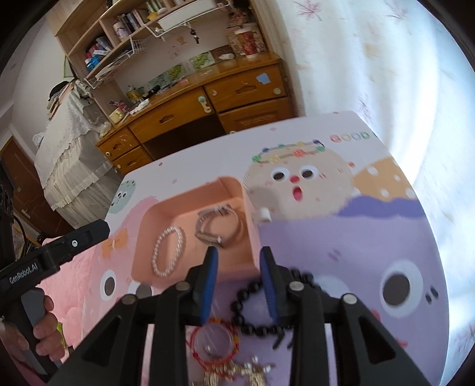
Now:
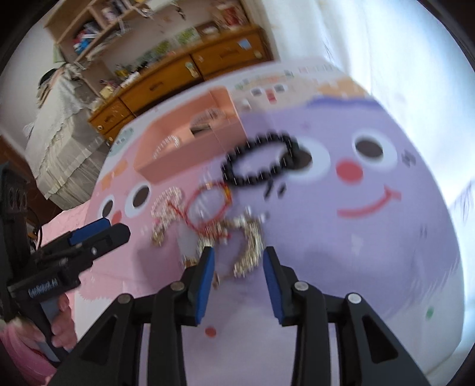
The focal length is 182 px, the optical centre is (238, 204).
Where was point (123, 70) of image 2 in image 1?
[134, 93]
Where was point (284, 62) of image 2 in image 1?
[310, 116]
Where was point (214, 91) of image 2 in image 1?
[225, 180]
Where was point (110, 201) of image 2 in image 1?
[112, 279]
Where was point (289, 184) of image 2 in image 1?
hidden
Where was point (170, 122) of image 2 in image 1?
[172, 208]
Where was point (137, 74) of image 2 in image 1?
[146, 102]
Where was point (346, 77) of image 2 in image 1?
[388, 158]
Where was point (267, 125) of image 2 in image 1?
[290, 246]
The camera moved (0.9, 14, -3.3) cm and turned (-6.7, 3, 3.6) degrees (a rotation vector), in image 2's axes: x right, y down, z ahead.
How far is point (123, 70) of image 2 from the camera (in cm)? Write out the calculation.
Same point in image 1: (134, 93)
Lens distortion: too large to triangulate
Depth ≈ 92.0 cm
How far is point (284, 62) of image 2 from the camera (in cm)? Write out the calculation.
Same point in image 1: (310, 116)
Lens distortion: too large to triangulate
Depth ≈ 35.3 cm
